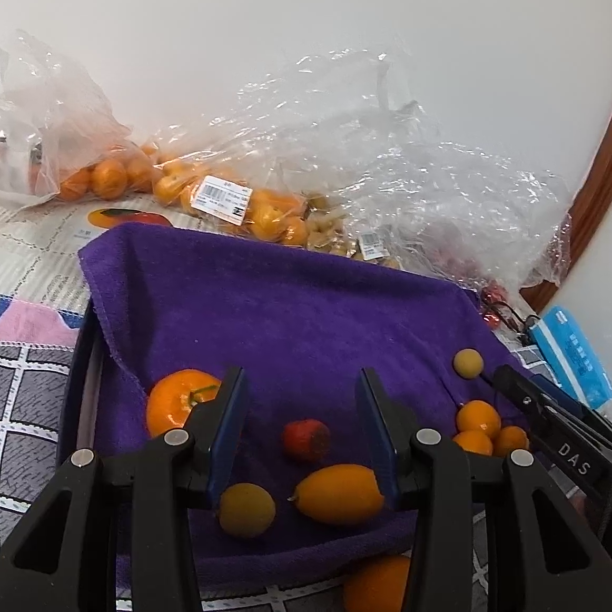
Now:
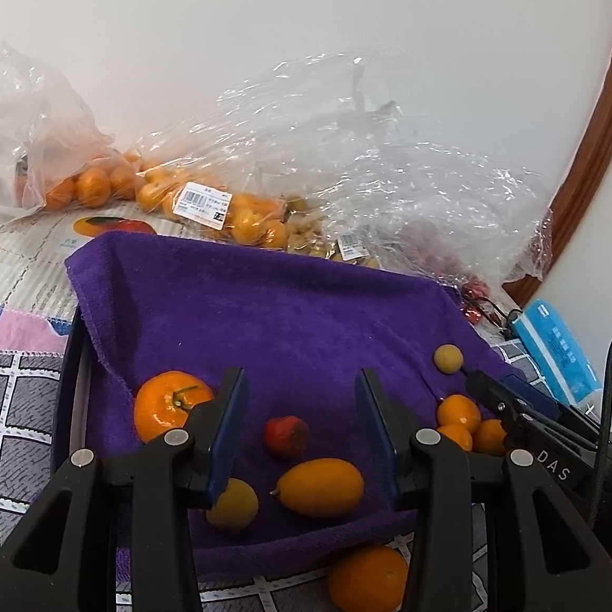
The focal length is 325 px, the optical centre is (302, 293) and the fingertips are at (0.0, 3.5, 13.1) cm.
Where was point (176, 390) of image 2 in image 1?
[193, 390]
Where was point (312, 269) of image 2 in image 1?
[332, 268]
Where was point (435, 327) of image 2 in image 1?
[455, 331]
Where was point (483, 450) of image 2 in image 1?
[497, 454]
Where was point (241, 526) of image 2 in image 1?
[255, 533]
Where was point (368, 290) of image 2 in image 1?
[388, 291]
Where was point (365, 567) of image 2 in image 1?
[383, 577]
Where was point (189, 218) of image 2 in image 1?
[208, 213]
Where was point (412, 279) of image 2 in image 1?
[433, 281]
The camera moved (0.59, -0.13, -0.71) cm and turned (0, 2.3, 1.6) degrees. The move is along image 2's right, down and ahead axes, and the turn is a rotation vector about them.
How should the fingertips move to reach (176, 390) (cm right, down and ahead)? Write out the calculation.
In image 1: (193, 390)
Lens distortion: too large to triangulate
Depth by eye ≈ 13.0 cm
Right of the camera ≈ -5.5 cm
Down from the camera ≈ 4.2 cm
Offset = (right, down, depth) − fingertips = (-5.5, 4.2, 13.0) − (0.0, 3.5, 13.1) = (-5.5, 0.7, -0.1) cm
Between the fingers? no
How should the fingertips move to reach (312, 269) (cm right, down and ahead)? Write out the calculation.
In image 1: (332, 268)
Lens distortion: small
Corrected for the turn = (332, 268) rotated by (0, -2.3, -1.6) degrees = (318, 267)
Parallax in x = 318 − 312 = 6 px, too small to triangulate
Depth by eye ≈ 27.6 cm
Right of the camera = (x − centre x) × depth / focal length = (312 − 302) × 27.6 / 325 = 0.8 cm
Down from the camera = (y − centre y) × depth / focal length = (269 − 293) × 27.6 / 325 = -2.0 cm
Offset = (right, down, depth) − fingertips = (0.8, -2.0, 27.6) − (0.0, 3.5, 13.1) = (0.8, -5.5, 14.5) cm
Between the fingers? no
